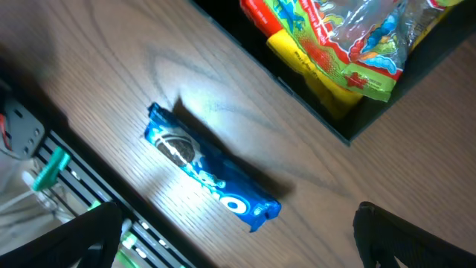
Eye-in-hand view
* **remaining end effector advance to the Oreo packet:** 156 mm
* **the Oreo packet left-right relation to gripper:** Left
